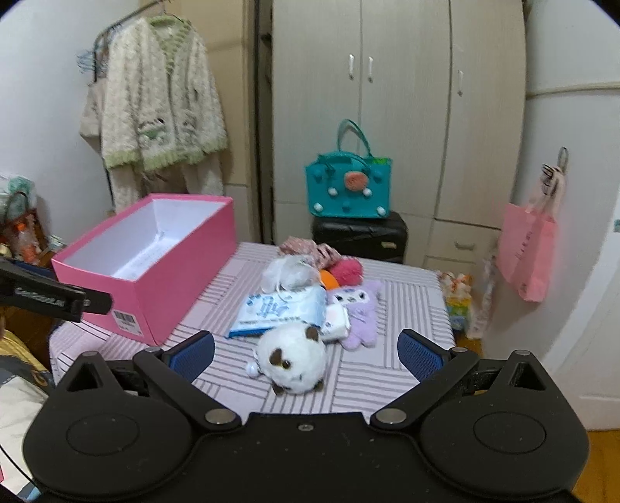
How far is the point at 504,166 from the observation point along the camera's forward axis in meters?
0.93

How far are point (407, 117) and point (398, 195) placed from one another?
32.4 centimetres

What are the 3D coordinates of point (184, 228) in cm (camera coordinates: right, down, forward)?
(-24.9, -7.9, 55.6)

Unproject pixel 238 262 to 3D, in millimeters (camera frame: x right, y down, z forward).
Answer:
(-123, -9, 522)

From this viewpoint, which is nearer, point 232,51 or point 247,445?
point 247,445

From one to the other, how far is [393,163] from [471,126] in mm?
364

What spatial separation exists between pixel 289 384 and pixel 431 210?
105.9cm

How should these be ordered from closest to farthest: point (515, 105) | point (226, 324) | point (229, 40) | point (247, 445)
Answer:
point (247, 445), point (226, 324), point (515, 105), point (229, 40)

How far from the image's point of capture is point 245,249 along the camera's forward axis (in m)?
0.56

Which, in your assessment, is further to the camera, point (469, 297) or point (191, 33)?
point (469, 297)

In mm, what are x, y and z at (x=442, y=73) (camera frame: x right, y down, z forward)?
(513, -726, 809)

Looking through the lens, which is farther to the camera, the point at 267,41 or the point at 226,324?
the point at 267,41

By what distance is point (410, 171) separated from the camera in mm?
1042

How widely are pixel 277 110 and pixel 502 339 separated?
1285 millimetres

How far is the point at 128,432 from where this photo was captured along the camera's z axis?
0.05 m

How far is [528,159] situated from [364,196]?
725 millimetres

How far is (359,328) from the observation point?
347 mm

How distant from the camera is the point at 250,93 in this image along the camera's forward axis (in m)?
1.12

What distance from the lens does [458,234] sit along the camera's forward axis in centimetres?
112.6

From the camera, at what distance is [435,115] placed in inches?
35.53

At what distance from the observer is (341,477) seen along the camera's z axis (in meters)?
0.04

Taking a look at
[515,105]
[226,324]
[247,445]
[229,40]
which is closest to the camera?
[247,445]

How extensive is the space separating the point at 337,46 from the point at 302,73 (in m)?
0.18
